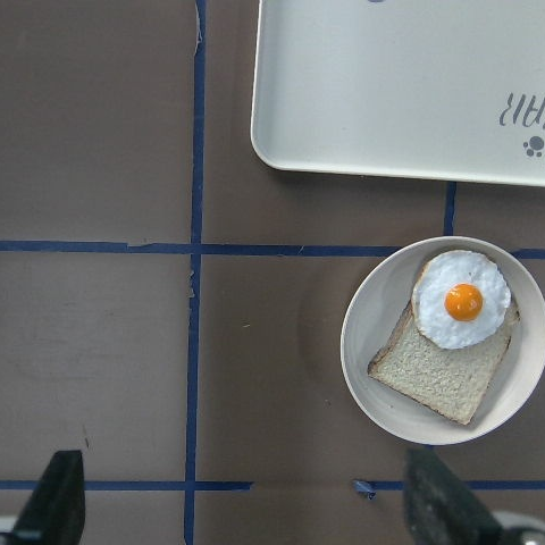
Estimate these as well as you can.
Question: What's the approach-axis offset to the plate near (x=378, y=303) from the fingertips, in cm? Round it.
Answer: Roughly 34 cm

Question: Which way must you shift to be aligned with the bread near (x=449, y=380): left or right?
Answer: Right

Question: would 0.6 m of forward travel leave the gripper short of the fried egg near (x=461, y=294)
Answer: No

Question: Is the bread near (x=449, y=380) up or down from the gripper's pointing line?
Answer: Down

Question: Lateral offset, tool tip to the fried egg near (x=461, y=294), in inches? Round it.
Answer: Right by 9 in

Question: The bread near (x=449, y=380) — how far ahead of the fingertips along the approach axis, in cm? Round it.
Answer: Roughly 33 cm

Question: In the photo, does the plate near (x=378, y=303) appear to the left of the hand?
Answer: No

